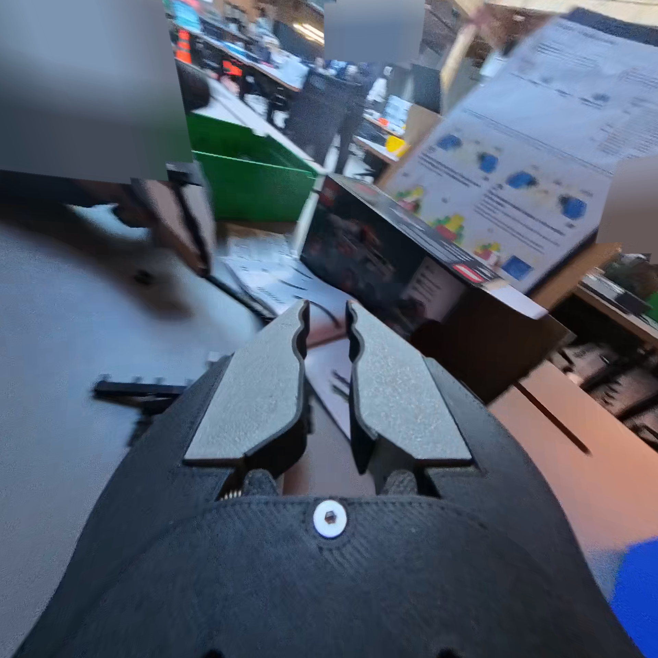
Please tell me the depth of the spot at pixel [18, 280] as seen from the camera.
A) 405 millimetres
B) 983 millimetres
C) 631 millimetres
D) 260 millimetres
D

Tell me by how much the spot at pixel [68, 482] is farther from the camera than the spot at pixel [269, 365].
A) 83 millimetres
B) 43 millimetres
C) 22 millimetres
A

From where the camera stands, is the spot at pixel [208, 43] or the spot at pixel [507, 608] closer?
A) the spot at pixel [208, 43]
B) the spot at pixel [507, 608]
B

Quick one: depth of the spot at pixel [219, 293]?
A) 539 millimetres
B) 345 millimetres
C) 222 millimetres
D) 142 millimetres
B

What's the depth to the spot at pixel [279, 326]?
A) 424 millimetres
B) 271 millimetres
C) 111 millimetres
D) 174 millimetres
C

